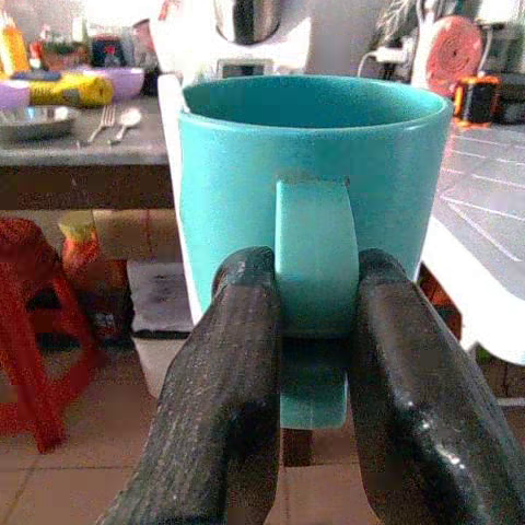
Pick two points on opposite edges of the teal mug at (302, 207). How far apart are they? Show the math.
Real size ≈ 7.1 cm
Endpoints: (177, 207), (430, 207)
Apparent size = 430 − 177 = 253 px
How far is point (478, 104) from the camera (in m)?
0.807
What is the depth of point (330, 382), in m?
0.087
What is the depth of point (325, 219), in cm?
8.4
